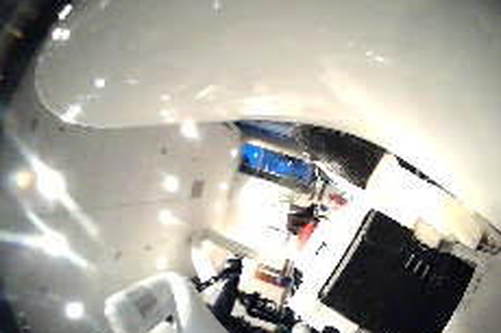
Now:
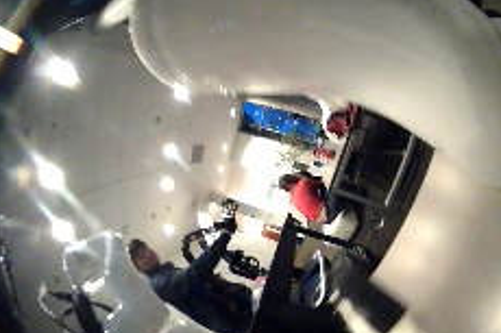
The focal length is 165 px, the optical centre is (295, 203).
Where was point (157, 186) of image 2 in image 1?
[156, 216]
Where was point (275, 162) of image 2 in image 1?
[271, 203]
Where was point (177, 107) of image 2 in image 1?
[183, 142]
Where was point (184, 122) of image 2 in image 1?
[187, 157]
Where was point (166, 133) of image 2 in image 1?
[169, 166]
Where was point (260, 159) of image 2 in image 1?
[256, 200]
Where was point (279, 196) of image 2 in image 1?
[274, 238]
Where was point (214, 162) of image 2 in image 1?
[212, 198]
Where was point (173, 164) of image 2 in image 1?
[173, 196]
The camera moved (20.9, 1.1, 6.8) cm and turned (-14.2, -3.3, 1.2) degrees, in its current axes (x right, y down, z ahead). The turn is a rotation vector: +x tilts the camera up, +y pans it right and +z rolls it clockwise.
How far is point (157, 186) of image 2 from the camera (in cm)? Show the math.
Same point in image 1: (156, 216)
Lens distortion: too large to triangulate
Depth ≈ 340.2 cm
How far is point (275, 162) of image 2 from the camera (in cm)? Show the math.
Same point in image 1: (271, 203)
Lens distortion: small
Corrected for the turn = (271, 203) rotated by (14.2, 3.3, -1.2) degrees = (280, 162)
Parallax in x = 280 - 275 = 5 px, too small to triangulate
Depth ≈ 634.1 cm
